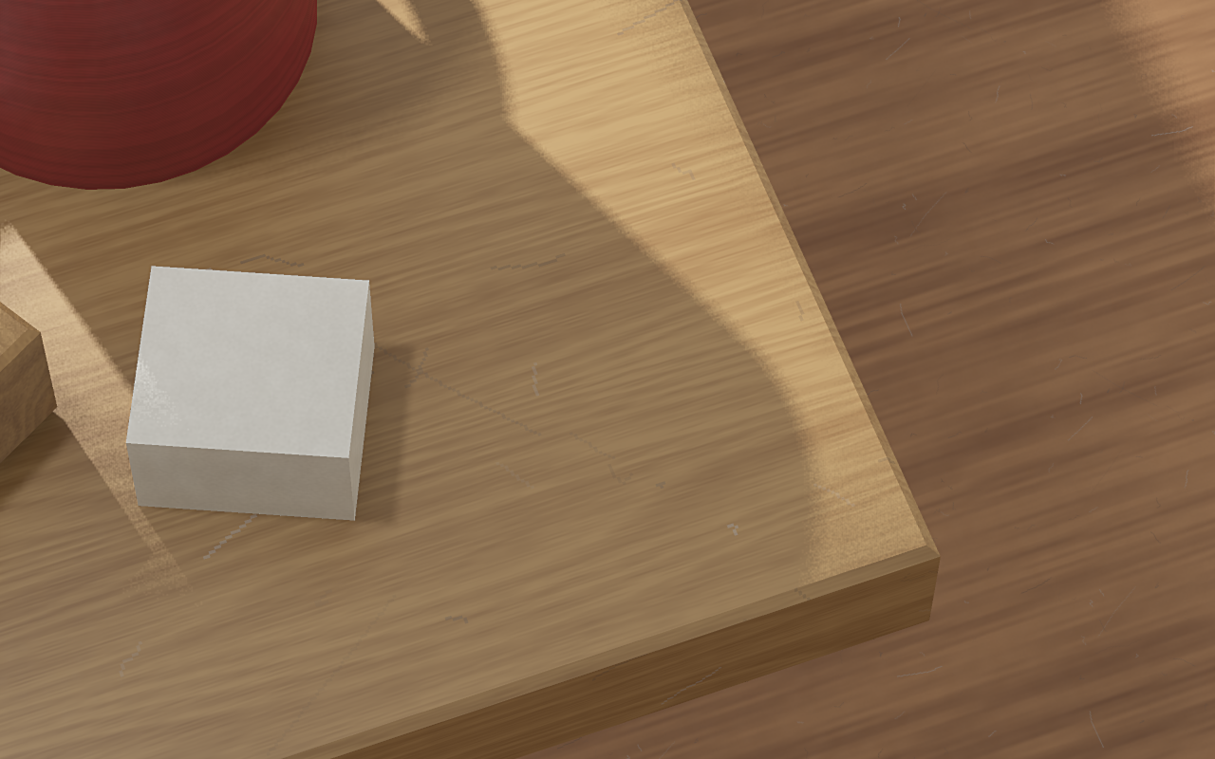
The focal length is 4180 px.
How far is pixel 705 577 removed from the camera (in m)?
0.72

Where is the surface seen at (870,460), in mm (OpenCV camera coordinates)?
(46, 14, 735)

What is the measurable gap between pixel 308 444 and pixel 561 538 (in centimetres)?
4.9

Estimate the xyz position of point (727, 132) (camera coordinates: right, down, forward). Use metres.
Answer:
(0.022, -0.045, 0.768)

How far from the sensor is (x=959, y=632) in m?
1.43

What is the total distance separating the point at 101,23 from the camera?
0.71 metres

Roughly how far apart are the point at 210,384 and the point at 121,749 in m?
0.06

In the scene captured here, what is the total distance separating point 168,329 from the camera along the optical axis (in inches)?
28.34

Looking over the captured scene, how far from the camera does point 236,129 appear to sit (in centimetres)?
76.0

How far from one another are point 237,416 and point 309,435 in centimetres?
1.3

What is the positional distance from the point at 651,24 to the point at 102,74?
0.11m

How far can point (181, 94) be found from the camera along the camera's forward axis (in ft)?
2.43

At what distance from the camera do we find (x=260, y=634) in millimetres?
718

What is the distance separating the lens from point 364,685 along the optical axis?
2.340ft

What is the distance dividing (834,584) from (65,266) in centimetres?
15.1

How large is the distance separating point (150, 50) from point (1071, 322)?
803 mm

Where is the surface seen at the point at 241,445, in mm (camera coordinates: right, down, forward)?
(-62, 11, 709)

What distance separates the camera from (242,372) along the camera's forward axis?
0.72 meters
